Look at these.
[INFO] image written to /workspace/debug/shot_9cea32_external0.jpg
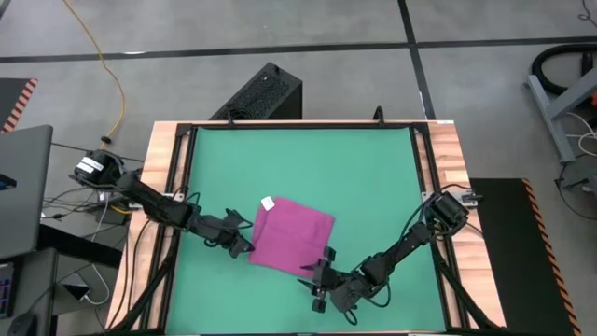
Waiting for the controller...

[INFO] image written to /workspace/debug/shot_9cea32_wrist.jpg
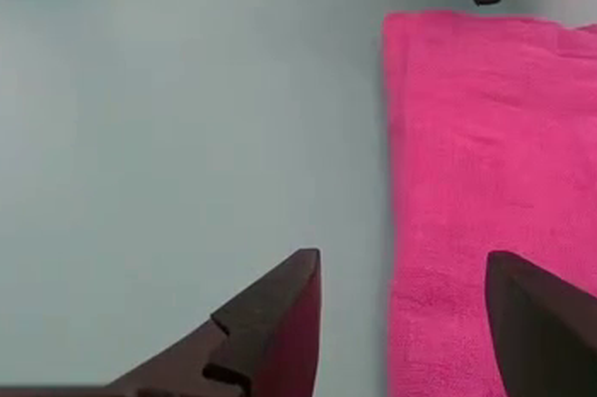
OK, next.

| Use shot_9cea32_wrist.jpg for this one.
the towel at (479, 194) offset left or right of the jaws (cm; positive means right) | +3.6 |
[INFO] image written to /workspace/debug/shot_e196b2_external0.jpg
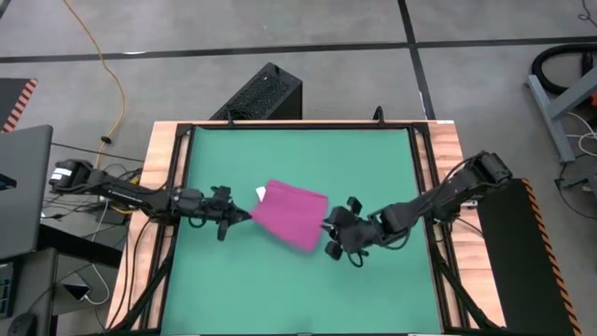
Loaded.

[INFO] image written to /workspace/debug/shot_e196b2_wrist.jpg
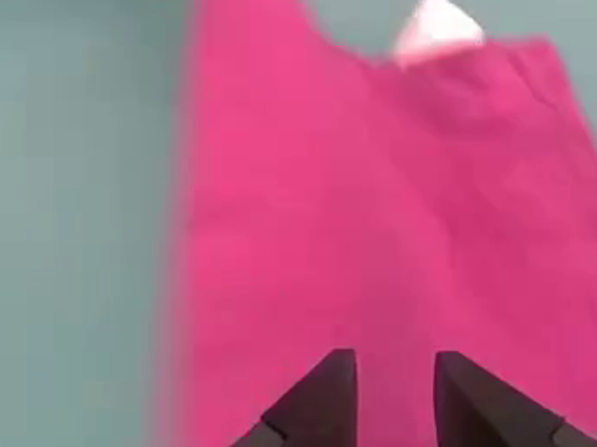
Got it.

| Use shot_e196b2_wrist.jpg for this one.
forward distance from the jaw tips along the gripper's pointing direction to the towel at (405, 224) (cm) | 17.3 |
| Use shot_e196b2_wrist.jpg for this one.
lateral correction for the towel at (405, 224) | right |
